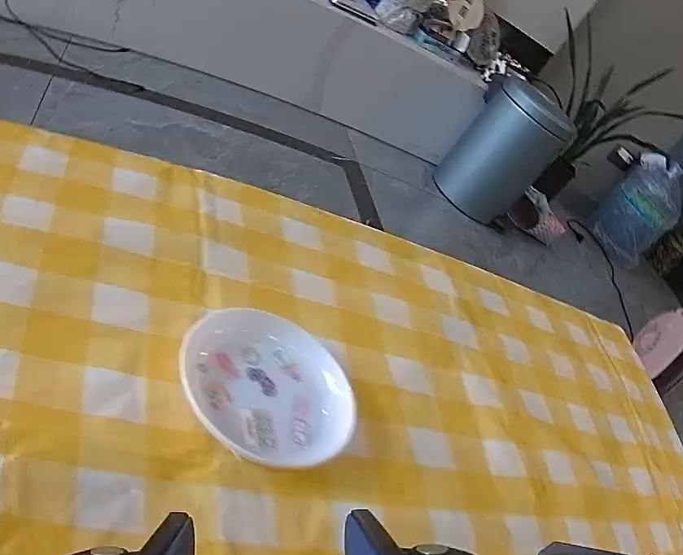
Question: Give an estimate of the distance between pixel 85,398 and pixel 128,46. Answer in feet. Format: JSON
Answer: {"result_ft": 4.6}

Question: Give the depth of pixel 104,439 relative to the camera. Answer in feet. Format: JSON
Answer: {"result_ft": 0.8}

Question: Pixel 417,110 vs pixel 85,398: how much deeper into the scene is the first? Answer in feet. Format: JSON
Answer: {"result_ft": 4.8}

